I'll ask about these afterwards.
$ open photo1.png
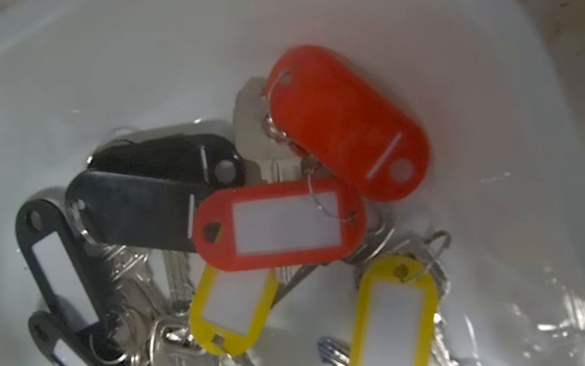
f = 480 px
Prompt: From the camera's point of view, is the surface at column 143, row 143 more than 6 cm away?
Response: yes

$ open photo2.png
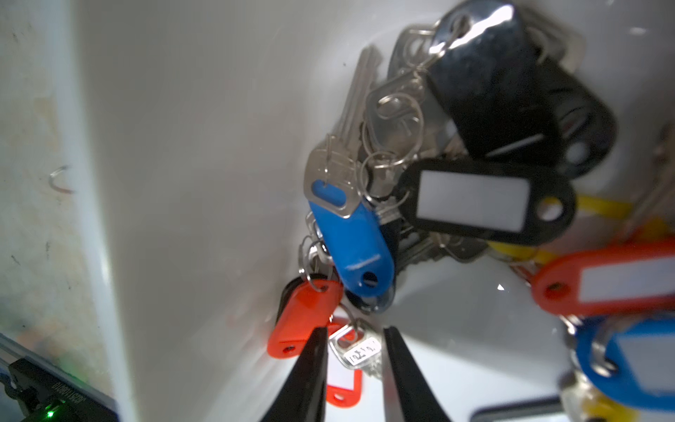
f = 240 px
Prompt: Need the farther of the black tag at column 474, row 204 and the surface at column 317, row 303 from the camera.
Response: the surface at column 317, row 303

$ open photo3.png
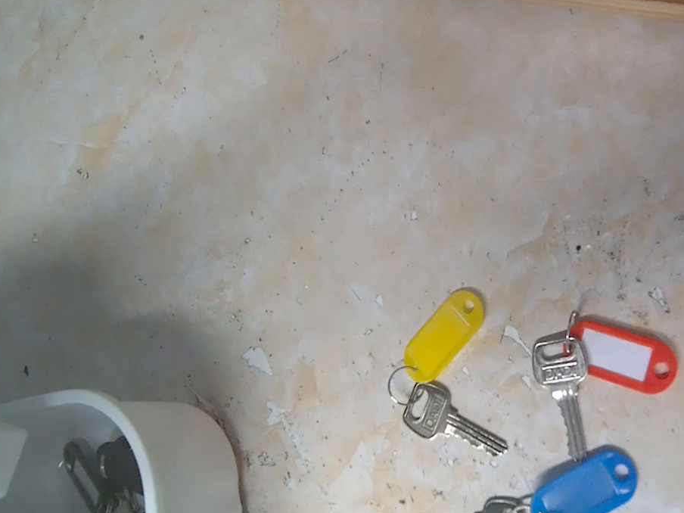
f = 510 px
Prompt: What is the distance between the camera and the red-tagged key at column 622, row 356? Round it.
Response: 20 cm

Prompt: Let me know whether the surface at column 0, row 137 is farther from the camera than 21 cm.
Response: yes

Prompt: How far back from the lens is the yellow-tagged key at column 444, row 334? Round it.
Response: 24 cm

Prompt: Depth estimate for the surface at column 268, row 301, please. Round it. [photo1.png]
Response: 13 cm

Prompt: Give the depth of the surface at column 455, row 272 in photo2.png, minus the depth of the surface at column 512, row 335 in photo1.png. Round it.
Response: -5 cm

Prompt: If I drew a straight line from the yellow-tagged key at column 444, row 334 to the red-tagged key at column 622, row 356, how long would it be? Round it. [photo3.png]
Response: 8 cm

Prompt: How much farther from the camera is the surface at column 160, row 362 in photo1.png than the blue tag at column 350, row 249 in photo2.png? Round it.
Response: 5 cm

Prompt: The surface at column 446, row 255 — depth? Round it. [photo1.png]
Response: 14 cm

